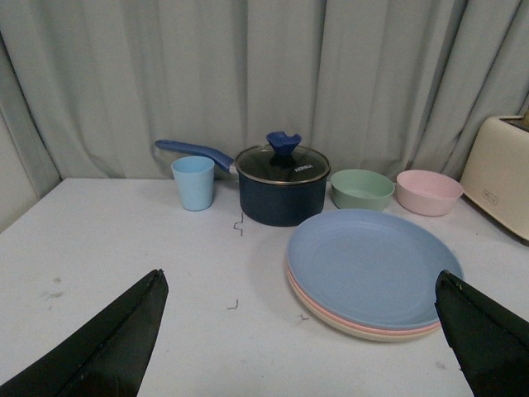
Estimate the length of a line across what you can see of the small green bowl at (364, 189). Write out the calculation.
Physical size ≈ 11.2 cm
Edge pixels: (332, 187), (393, 191)
Apparent size = √((393 − 332)² + (191 − 187)²) = 61 px
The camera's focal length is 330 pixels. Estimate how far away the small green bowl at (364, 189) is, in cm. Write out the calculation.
Distance = focal length × physical size / apparent size = 330 × 11.2 / 61 = 60.6 cm
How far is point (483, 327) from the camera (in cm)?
8.0
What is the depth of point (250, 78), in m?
0.58
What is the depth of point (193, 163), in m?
0.62
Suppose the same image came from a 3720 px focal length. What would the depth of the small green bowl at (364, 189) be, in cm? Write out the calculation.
Distance = focal length × physical size / apparent size = 3720 × 11.2 / 61 = 683.0 cm
